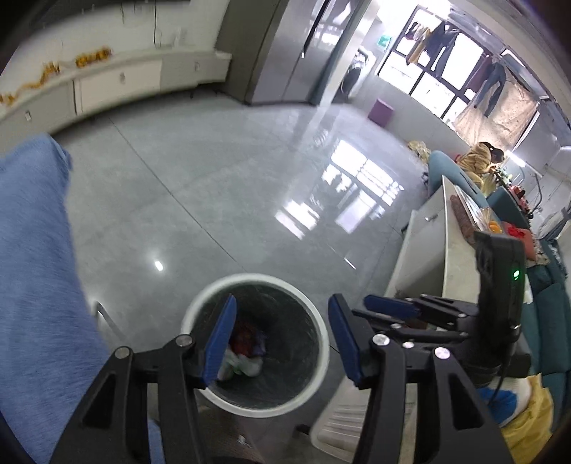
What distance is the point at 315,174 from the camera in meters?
1.165

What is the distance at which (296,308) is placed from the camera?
0.405 metres

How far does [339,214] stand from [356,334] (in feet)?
3.265

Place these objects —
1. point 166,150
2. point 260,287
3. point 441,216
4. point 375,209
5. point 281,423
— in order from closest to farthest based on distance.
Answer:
point 260,287 → point 281,423 → point 441,216 → point 166,150 → point 375,209

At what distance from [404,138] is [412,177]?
4.855ft

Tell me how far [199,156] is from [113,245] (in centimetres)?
58.6

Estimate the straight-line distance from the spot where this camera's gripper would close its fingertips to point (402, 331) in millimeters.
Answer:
100

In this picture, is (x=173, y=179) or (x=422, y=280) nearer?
(x=422, y=280)

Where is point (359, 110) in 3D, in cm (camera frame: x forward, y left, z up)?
(287.1, -122.8, 206.1)

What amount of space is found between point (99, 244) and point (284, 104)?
1.894 meters

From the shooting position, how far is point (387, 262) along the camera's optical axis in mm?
953

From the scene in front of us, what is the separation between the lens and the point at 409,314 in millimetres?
186

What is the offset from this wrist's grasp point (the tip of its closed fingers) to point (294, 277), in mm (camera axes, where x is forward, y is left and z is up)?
(604, -44, -91)

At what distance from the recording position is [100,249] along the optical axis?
0.533 m

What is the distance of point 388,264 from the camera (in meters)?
0.951

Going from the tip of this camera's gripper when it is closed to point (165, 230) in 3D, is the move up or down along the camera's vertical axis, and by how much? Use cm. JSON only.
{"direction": "up", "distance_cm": 7.1}

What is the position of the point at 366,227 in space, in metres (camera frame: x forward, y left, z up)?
(1.050, -0.429, 0.067)

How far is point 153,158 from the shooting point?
83.7cm

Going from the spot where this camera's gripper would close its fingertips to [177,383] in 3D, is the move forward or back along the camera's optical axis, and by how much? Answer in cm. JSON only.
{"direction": "back", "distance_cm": 7.8}

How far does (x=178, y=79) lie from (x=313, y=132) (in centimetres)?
111.0

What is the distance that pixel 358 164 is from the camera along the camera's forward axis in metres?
1.486

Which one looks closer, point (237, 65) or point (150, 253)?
point (150, 253)

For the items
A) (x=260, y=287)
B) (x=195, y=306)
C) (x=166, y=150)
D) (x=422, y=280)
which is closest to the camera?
(x=195, y=306)

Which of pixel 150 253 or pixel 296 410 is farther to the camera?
pixel 150 253

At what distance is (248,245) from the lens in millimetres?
747

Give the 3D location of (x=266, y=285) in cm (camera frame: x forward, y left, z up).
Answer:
(39.6, 2.8, -8.2)

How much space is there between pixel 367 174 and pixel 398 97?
2321 millimetres
